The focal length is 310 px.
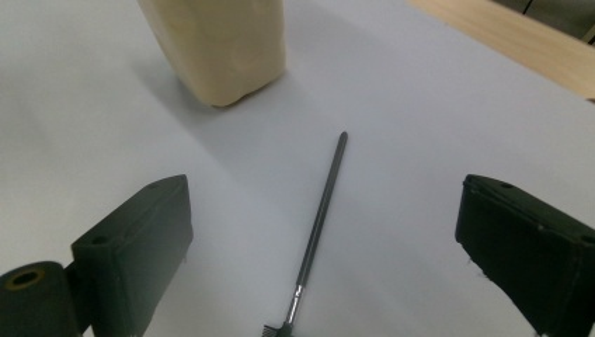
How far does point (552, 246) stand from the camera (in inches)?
2.56

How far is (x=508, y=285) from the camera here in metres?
0.078

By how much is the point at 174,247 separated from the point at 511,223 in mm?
88

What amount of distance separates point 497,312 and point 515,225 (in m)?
0.122

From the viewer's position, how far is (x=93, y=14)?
0.328 m

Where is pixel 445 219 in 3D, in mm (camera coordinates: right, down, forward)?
(93, 33, 191)

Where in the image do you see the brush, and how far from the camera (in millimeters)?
[319, 216], 193 millimeters

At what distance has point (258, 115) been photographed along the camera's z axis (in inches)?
9.54

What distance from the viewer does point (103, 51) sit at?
0.294m

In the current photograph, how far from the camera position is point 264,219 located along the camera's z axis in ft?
0.647

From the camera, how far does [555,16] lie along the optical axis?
1195 mm

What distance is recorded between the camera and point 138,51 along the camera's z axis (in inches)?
11.46

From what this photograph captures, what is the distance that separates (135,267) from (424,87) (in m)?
0.246

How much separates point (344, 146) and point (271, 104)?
0.233 ft

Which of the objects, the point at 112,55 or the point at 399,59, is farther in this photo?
the point at 112,55

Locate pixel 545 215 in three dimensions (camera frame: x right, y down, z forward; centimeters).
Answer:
(5.7, 1.1, 7.0)

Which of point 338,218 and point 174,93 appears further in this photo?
point 174,93

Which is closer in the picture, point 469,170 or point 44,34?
point 469,170
